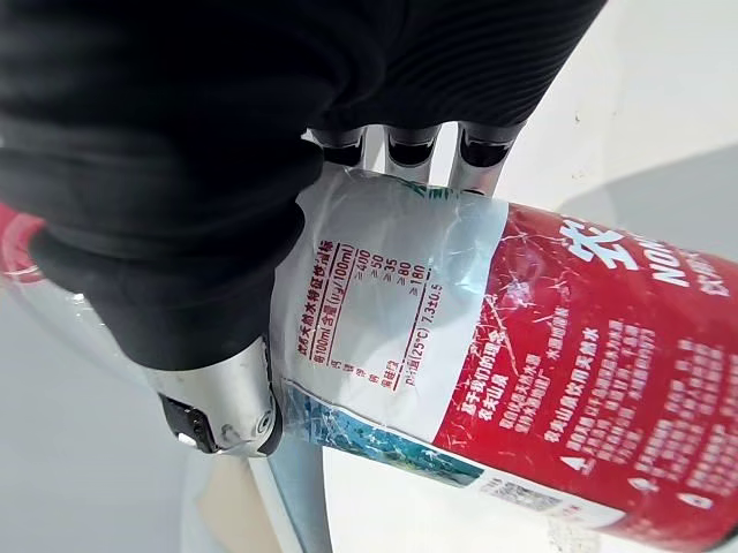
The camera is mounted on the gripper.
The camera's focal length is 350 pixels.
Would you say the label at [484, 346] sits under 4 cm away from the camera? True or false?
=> False.
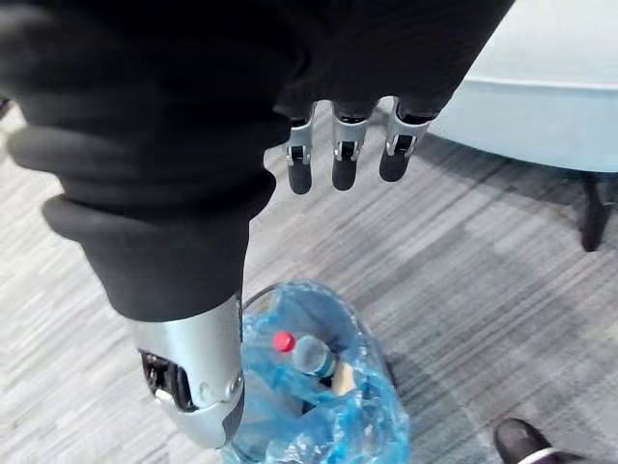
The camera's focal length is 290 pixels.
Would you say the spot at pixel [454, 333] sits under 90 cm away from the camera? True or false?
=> True.
